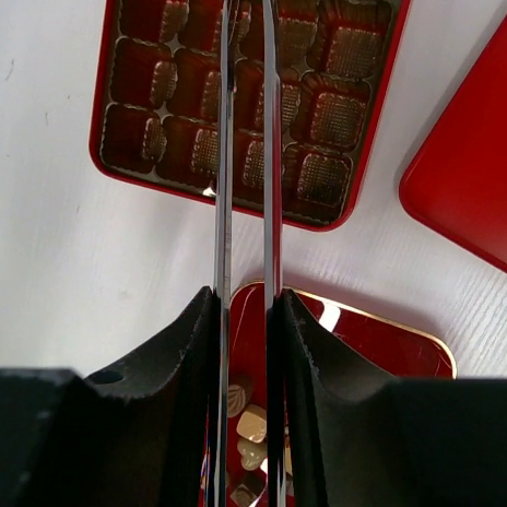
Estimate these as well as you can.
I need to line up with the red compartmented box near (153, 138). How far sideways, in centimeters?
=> 7.0 left
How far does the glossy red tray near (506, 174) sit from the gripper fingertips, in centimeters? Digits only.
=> 21.4
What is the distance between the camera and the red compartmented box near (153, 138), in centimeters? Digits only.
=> 30.0
